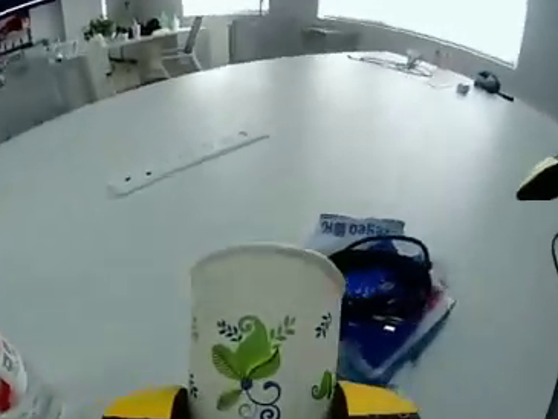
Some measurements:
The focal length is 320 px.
In three-dimensional space, how far apart are the spot at (249, 38) and the spot at (263, 312) (millimetres)? Just the number. 2343
Kindly provide the distance between the spot at (254, 170) and the spot at (144, 309). [millimetres] Just the number. 275
Is the spot at (246, 415) nearer the camera than the spot at (75, 71), or is it the reverse? spot at (246, 415)
Give me the depth of the spot at (263, 312). [millimetres] Just the number. 98
Along the viewing direction, how far away is the spot at (249, 38) (millimetres)? Just the number. 2066
distance from camera to the spot at (77, 257) (millimetres)? Just the number. 326
Which is more close to camera, the spot at (144, 309) or the spot at (254, 170)? spot at (144, 309)
